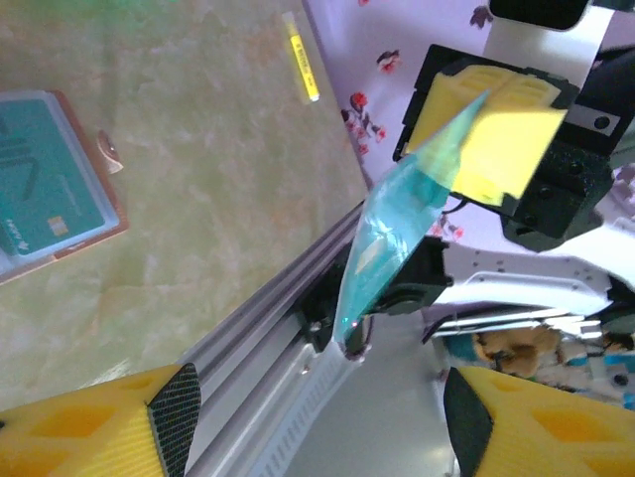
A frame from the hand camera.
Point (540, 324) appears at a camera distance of 71.9 centimetres.
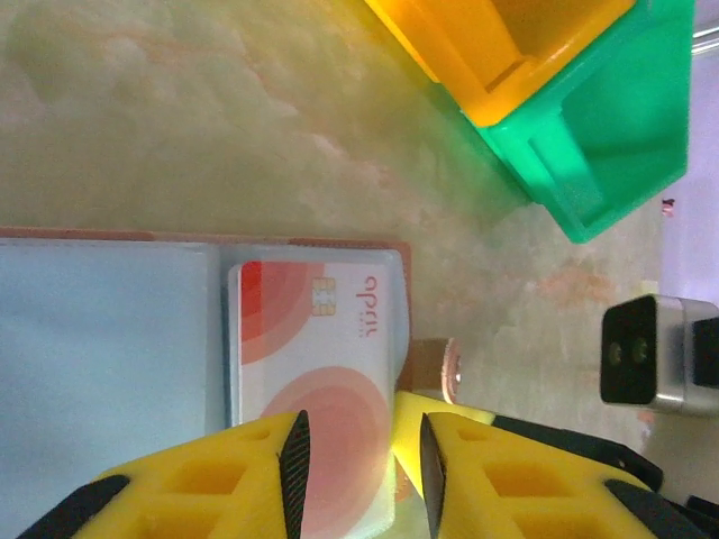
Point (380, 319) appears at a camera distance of 14.8 centimetres.
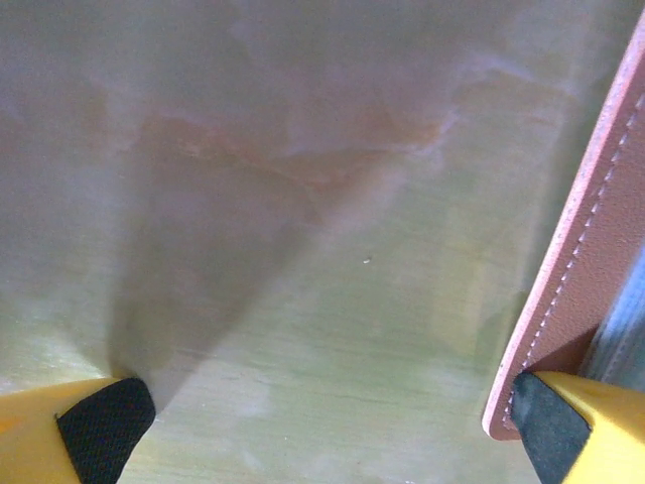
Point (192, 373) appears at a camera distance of 8.4 centimetres.
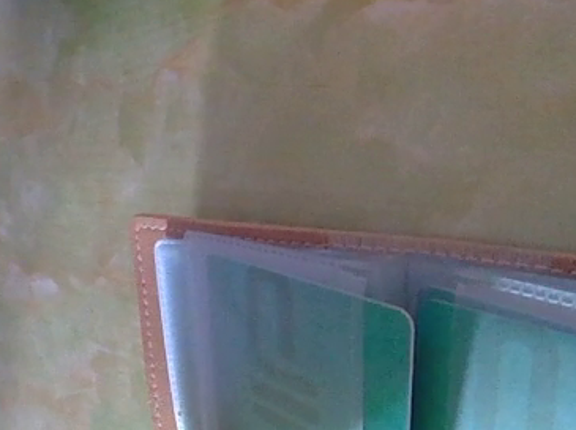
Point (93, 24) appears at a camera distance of 17.9 centimetres.
